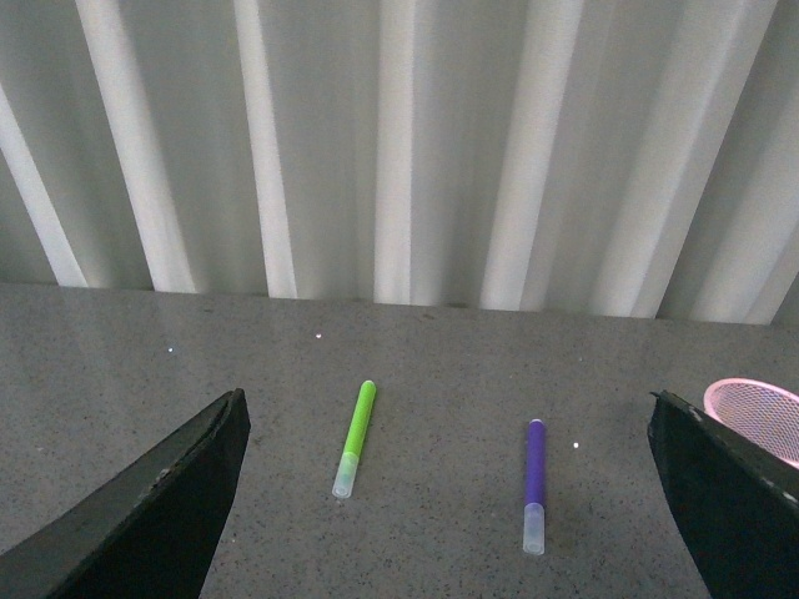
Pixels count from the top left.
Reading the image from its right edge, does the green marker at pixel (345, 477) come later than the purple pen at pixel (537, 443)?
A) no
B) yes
B
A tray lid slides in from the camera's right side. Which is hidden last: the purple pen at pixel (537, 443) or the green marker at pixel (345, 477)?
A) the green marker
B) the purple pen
A
